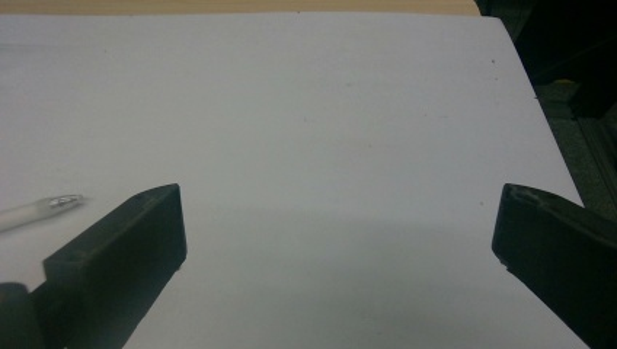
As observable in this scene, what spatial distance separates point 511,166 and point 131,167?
250 millimetres

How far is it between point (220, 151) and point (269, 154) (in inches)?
1.40

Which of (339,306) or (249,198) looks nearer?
(339,306)

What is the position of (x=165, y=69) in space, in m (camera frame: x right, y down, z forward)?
(-0.132, -0.097, 0.292)

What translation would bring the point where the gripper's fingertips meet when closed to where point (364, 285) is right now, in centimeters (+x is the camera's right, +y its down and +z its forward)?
(1.9, 4.9, 4.4)

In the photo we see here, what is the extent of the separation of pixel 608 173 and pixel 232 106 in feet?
3.731

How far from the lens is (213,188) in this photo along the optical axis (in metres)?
0.201

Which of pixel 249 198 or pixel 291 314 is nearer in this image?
pixel 291 314

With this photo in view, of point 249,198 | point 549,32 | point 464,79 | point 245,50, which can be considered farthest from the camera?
point 549,32

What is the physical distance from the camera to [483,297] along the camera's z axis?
0.149 m

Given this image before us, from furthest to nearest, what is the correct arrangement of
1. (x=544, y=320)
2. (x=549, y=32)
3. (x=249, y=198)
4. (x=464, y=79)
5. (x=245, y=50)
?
1. (x=549, y=32)
2. (x=245, y=50)
3. (x=464, y=79)
4. (x=249, y=198)
5. (x=544, y=320)

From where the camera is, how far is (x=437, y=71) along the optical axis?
0.853ft

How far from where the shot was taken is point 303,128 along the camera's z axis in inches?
9.03

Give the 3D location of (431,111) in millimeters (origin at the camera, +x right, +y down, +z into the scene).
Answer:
(91, -46, 232)

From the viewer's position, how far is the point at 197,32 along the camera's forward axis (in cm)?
32.8

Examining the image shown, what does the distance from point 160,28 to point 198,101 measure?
0.146 m

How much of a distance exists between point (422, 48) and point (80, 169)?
29.0 centimetres

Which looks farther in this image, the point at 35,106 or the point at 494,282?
the point at 35,106

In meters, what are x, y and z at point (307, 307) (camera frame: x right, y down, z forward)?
(0.000, 0.065, 0.152)

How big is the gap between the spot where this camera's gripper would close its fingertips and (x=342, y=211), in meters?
0.075

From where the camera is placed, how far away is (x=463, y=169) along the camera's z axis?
197 mm

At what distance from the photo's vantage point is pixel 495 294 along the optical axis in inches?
5.91

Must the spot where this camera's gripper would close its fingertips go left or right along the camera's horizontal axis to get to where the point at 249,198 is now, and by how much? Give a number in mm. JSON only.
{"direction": "left", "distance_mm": 45}

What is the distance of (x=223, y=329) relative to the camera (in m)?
0.149

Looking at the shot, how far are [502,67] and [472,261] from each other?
0.181 m

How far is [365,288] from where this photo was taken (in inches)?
6.15

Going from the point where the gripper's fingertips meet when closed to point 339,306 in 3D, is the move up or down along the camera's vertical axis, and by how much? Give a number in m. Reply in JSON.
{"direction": "down", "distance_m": 0.057}
